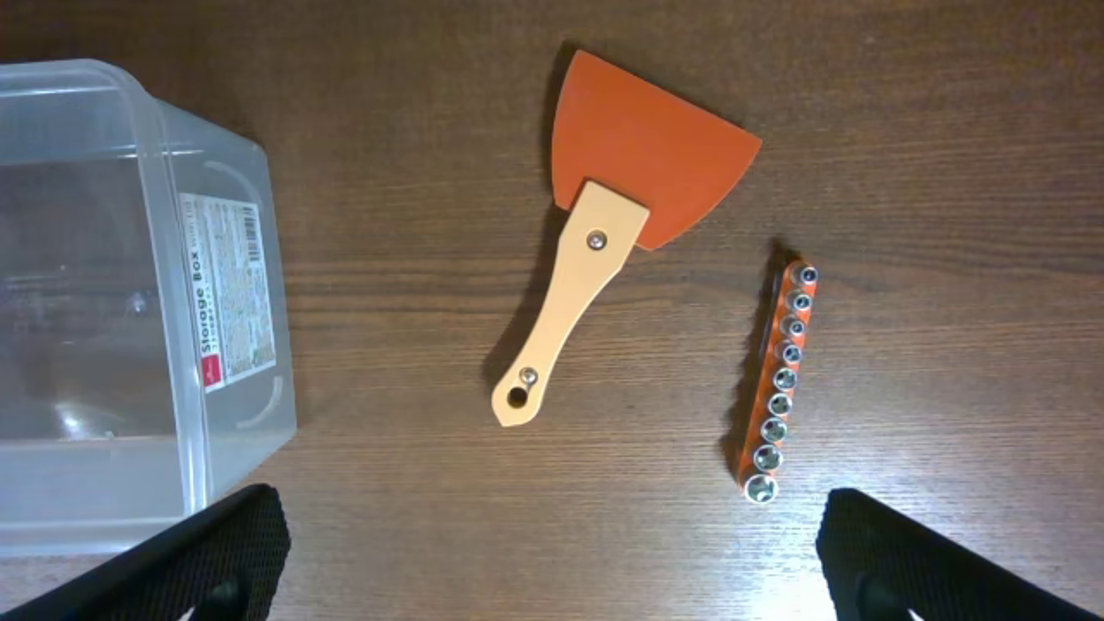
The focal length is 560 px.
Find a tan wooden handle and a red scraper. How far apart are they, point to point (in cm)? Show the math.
Tan wooden handle: at (608, 218), depth ≈ 27.2 cm
Red scraper: at (652, 157), depth ≈ 27.0 cm
Offset in the image plane ≈ 3.6 cm
Depth offset = 27.2 - 27.0 = 0.2 cm
Distance = √(offset in the image plane² + depth offset²) = √(3.6² + 0.2²) = 3.6 cm
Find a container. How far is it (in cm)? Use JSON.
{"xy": [147, 395], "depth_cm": 31.8}
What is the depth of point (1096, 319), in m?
0.273
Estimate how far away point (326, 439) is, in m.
0.312
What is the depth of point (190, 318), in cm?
20.8
